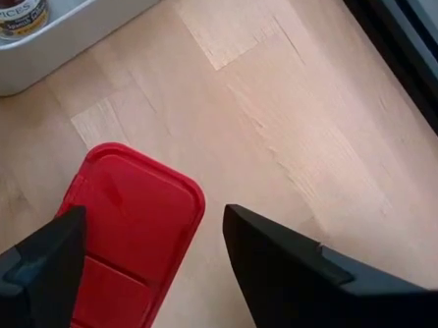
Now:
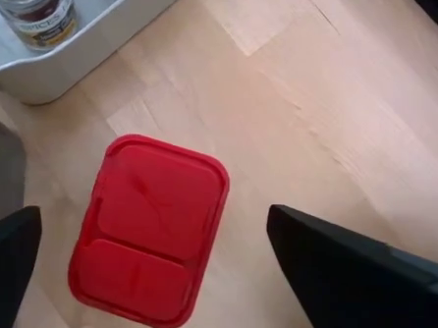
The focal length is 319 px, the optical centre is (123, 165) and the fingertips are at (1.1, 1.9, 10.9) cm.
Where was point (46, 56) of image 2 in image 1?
[11, 46]
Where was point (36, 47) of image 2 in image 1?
[2, 36]
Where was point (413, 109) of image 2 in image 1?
[359, 135]
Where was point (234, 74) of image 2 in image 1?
[202, 86]
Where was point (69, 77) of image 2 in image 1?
[35, 70]
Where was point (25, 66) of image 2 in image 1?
out of view
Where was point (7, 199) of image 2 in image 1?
out of view
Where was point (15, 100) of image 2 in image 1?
out of view
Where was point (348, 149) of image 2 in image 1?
[301, 169]
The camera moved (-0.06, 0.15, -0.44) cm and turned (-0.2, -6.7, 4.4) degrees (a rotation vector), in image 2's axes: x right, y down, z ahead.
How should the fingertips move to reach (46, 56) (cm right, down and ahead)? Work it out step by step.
In image 1: (11, 46)
Lens distortion: small
With the camera's turn undone = (11, 46) rotated by (0.2, 6.7, -4.4) degrees = (43, 56)
Disparity in x = 43 - 46 = -3 px, too small to triangulate
Depth by eye ≈ 14.1 cm
Right of the camera = (x - centre x) × depth / focal length = (46 - 123) × 14.1 / 319 = -3.4 cm
Down from the camera = (y - centre y) × depth / focal length = (56 - 165) × 14.1 / 319 = -4.8 cm
Offset = (right, down, depth) - fingertips = (-3.4, -4.8, 14.1) - (1.1, 1.9, 10.9) = (-4.5, -6.7, 3.2) cm
Between the fingers? no
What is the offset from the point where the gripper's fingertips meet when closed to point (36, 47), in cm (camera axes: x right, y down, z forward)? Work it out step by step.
In image 1: (2, 36)
Lens distortion: small
With the camera's turn undone = (2, 36) rotated by (0.2, 6.7, -4.4) degrees = (34, 48)
Disparity in x = 34 - 36 = -2 px, too small to triangulate
Depth by eye ≈ 19.3 cm
Right of the camera = (x - centre x) × depth / focal length = (36 - 123) × 19.3 / 319 = -5.3 cm
Down from the camera = (y - centre y) × depth / focal length = (47 - 165) × 19.3 / 319 = -7.1 cm
Offset = (right, down, depth) - fingertips = (-5.3, -7.1, 19.3) - (1.1, 1.9, 10.9) = (-6.4, -9.0, 8.4) cm
Between the fingers? no
